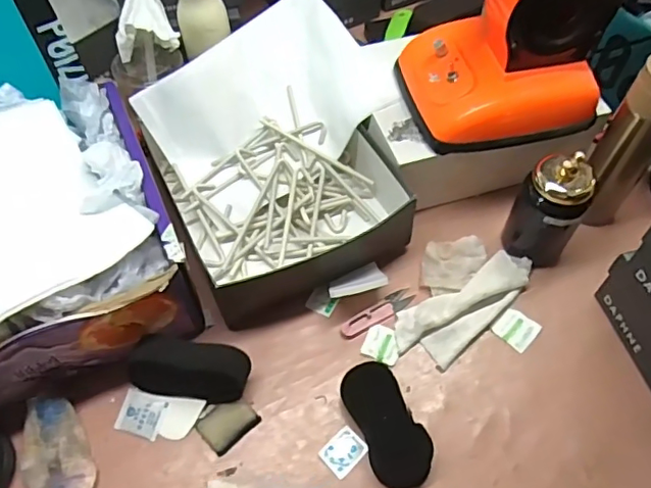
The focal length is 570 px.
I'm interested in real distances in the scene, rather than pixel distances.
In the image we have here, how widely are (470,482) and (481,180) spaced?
1.310 feet

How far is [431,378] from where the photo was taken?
2.127 feet

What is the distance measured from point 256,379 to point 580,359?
1.217ft

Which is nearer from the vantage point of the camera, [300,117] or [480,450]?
[480,450]

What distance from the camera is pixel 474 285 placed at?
672 millimetres

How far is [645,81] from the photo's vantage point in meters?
0.589

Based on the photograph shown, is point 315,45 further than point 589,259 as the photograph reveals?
Yes

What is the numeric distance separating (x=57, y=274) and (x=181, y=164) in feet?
0.899

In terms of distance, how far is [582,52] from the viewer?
656 millimetres

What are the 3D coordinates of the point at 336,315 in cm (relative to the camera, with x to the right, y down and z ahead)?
(1.3, 8.7, 68.6)

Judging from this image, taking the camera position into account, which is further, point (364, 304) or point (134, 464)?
point (364, 304)

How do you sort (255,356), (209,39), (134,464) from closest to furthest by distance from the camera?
(134,464), (255,356), (209,39)

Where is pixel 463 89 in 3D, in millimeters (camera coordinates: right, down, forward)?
(161, -180, 663)

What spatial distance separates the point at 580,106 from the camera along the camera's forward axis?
2.171ft

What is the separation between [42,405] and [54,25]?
1.347 ft

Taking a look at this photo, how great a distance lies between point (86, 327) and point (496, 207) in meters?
0.537

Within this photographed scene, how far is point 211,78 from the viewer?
771 mm

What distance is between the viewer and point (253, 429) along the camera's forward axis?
2.025ft

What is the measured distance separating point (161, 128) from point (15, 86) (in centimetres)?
17.6

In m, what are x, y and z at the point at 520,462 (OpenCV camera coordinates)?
(0.205, 0.229, 0.597)

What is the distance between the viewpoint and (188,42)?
77.2cm

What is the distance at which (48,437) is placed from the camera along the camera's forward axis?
23.31 inches

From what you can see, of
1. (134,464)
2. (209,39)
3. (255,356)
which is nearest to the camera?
(134,464)
